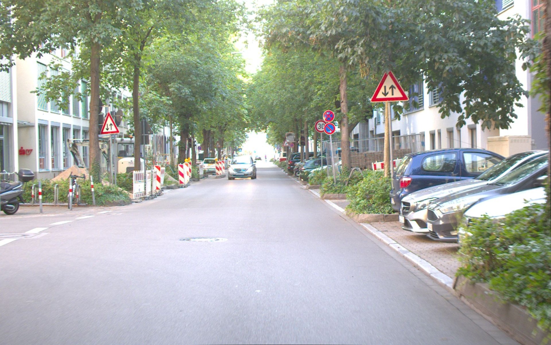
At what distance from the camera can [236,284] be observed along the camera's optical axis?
11.2 meters

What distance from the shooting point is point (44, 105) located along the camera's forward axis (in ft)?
164

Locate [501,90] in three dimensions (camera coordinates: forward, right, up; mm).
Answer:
(22165, 5134, 1766)

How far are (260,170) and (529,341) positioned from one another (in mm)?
59851

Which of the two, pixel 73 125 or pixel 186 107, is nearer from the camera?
pixel 73 125

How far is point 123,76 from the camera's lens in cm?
4083

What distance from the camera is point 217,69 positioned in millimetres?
57360

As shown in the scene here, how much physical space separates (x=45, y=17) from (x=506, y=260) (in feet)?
70.9

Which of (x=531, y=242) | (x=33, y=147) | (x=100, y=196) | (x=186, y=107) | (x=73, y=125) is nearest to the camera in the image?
(x=531, y=242)

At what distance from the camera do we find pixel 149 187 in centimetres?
3634

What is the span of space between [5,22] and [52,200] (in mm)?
6020

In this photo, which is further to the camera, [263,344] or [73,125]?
[73,125]

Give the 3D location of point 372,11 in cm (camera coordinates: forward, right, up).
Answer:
(2010, 202, 320)

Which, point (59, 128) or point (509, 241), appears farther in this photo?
point (59, 128)

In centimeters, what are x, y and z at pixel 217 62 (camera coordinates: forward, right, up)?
(5888, -334, 634)

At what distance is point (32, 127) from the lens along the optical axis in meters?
50.0

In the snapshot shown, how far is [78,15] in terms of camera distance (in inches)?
1130

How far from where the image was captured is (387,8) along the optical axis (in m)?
20.4

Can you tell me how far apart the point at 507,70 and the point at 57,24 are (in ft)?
45.1

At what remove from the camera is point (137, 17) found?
94.4 ft

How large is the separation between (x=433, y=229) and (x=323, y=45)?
8.85m

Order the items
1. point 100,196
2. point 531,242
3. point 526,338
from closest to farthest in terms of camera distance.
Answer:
point 526,338, point 531,242, point 100,196

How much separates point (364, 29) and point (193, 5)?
12.0m
